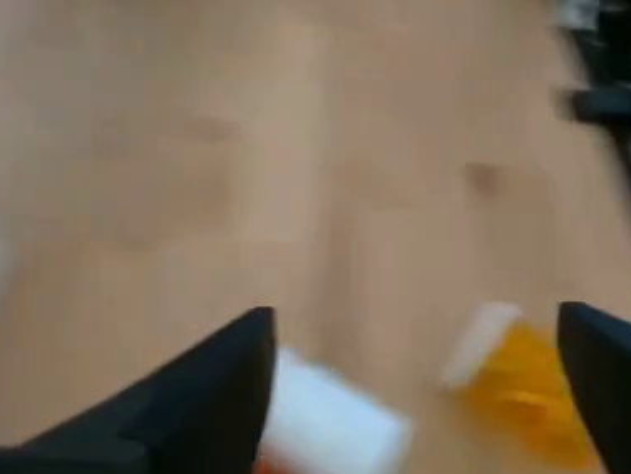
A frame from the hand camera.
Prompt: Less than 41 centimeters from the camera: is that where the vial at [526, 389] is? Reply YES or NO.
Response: YES

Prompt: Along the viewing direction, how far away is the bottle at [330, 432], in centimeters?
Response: 22.1 centimeters

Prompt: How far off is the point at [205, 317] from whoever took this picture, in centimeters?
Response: 29.8 centimeters

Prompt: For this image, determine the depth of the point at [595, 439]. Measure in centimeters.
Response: 9.0 centimeters

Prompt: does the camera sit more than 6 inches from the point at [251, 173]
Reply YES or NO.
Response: YES

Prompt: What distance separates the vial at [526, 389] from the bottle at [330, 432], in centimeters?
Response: 8.5 centimeters

